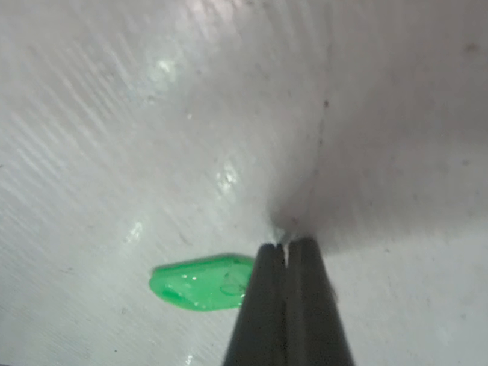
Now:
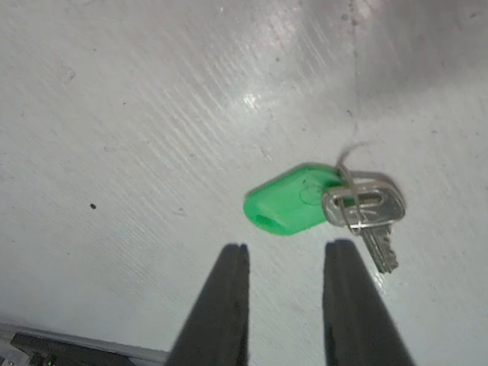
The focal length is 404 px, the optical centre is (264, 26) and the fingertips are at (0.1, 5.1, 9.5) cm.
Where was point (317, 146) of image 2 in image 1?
[249, 241]
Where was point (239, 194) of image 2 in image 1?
[146, 267]
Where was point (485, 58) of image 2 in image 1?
[464, 200]
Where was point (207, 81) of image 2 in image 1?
[120, 164]
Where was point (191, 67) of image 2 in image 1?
[99, 148]
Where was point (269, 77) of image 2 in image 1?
[202, 175]
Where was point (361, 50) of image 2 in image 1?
[323, 170]
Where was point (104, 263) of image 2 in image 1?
out of view
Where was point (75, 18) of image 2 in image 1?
out of view
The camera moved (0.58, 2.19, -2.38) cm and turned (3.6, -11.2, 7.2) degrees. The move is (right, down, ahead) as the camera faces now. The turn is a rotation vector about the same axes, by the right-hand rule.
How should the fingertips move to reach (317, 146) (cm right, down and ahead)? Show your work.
Match in image 1: (249, 241)
Lens distortion: small
Without the rotation = (249, 241) rotated by (-3.6, 11.2, -7.2) degrees = (360, 274)
Shift in y = 274 - 146 = 128 px
Pixels from centre = 274 - 26 = 248 px
Depth = (focal length * move down - pixels from centre * move ahead) / shift = (404 * 2.19 - 248 * (-2.38)) / 128 = (884.76 - (-590.24)) / 128 = 1475 / 128 = 11.5 cm
Right of the camera ~ 1.5 cm
Down from the camera ~ 3.2 cm
Offset = (right, down, depth) - fingertips = (1.5, 3.2, 11.5) - (0.1, 5.1, 9.5) = (1.4, -1.9, 2.0) cm
Is that point where the fingertips would close? no
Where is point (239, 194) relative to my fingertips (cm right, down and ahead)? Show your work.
Match in image 1: (146, 267)
Lens distortion: small
Without the rotation = (146, 267) rotated by (-3.6, 11.2, -7.2) degrees = (257, 303)
Shift in y = 303 - 194 = 109 px
Pixels from centre = 303 - 26 = 277 px
Depth = (focal length * move down - pixels from centre * move ahead) / shift = (404 * 2.19 - 277 * (-2.38)) / 109 = (884.76 - (-659.26)) / 109 = 1544.02 / 109 = 14.2 cm
Right of the camera ~ -0.9 cm
Down from the camera ~ 5.5 cm
Offset = (right, down, depth) - fingertips = (-0.9, 5.5, 14.2) - (0.1, 5.1, 9.5) = (-1.0, 0.4, 4.7) cm
Is that point where the fingertips would close? no
